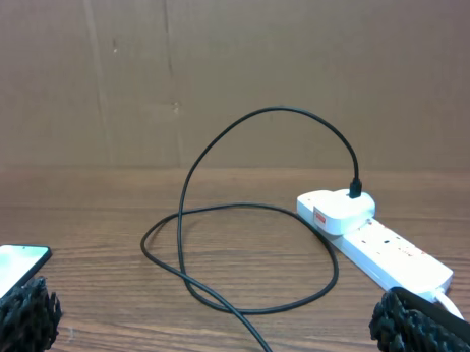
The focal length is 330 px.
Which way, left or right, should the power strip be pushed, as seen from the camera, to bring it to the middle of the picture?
left
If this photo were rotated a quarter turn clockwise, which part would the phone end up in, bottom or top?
top
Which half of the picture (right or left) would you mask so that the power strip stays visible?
left
